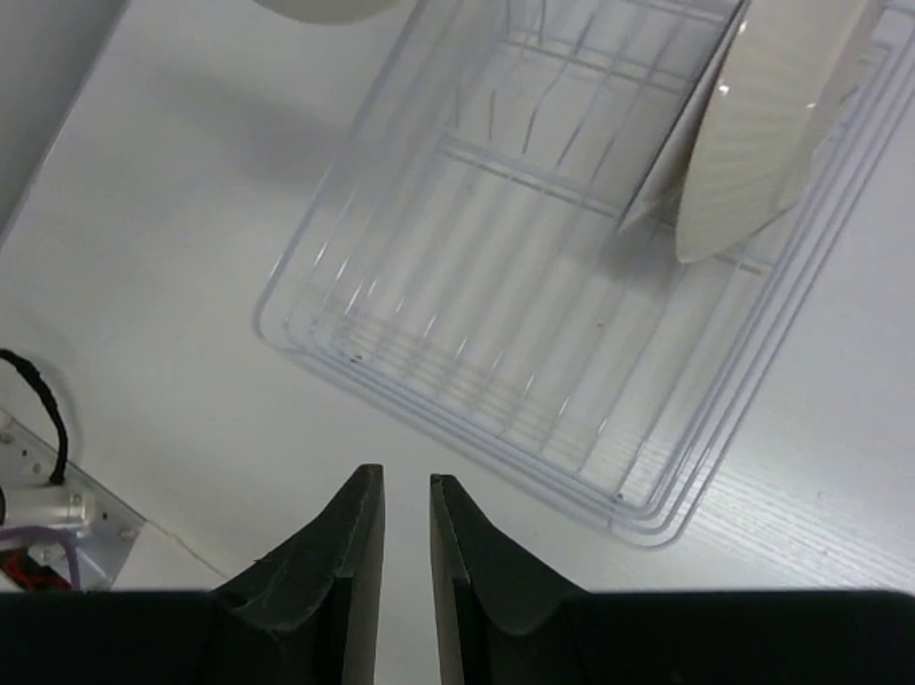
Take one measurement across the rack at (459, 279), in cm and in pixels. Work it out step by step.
Real span: about 38.9 cm
Edge pixels: (378, 75), (802, 297)
Span in the image = sqrt((802 - 378)^2 + (297 - 75)^2) = 479 px
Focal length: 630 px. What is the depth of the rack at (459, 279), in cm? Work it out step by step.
Depth = focal length * real span / span in the image = 630 * 38.9 / 479 = 51.2 cm
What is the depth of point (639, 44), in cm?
49.7
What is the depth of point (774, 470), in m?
0.42
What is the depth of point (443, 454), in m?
0.49
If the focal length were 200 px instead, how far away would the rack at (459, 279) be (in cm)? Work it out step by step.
Depth = focal length * real span / span in the image = 200 * 38.9 / 479 = 16.2 cm
